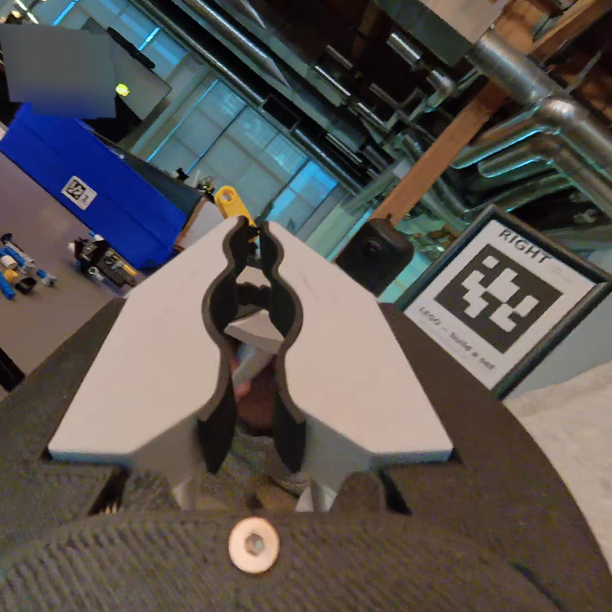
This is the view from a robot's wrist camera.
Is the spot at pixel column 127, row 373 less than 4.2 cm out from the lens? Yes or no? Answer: No.
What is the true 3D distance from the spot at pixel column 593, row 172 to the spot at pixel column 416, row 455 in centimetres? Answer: 320.4
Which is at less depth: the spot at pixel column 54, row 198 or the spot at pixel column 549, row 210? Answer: spot at pixel column 54, row 198
